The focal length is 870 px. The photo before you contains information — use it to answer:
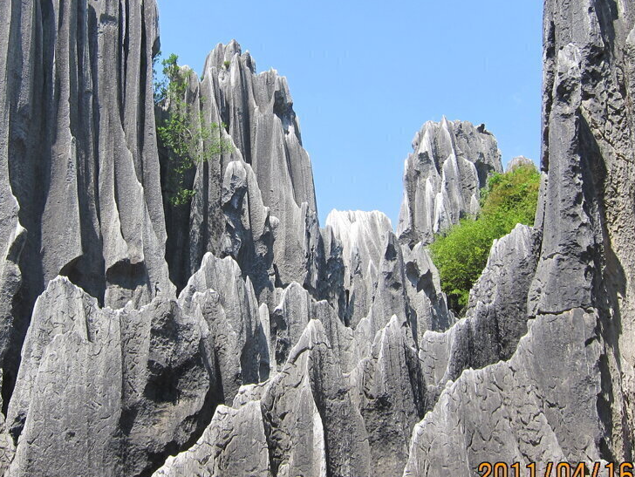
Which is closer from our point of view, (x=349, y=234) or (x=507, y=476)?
(x=507, y=476)

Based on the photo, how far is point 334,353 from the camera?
9.20m

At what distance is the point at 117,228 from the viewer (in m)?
19.5

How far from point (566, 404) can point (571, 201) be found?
1723mm

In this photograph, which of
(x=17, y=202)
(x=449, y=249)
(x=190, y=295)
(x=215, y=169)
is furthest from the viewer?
(x=449, y=249)

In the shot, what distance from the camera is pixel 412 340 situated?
10421 millimetres

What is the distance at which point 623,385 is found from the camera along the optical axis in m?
7.77

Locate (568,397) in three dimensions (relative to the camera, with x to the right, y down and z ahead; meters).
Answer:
(2.10, 1.33, 7.53)

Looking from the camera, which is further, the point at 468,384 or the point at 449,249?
the point at 449,249

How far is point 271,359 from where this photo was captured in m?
17.8

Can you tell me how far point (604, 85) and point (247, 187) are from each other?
18020 millimetres

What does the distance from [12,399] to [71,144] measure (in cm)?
921

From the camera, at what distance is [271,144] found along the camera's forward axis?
30.9 meters

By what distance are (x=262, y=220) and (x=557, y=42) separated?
716 inches

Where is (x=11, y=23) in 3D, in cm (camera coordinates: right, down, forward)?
(-633, -446, 1757)

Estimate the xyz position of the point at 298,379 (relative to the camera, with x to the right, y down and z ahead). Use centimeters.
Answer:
(-18, 129, 807)

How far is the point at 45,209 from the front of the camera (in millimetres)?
17760

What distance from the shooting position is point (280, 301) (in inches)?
849

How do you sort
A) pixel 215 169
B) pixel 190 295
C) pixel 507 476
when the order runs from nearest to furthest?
pixel 507 476 → pixel 190 295 → pixel 215 169

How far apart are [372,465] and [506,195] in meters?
28.0

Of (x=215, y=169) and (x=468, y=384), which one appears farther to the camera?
(x=215, y=169)

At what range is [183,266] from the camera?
24.6m

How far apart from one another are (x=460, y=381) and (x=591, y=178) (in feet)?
7.11
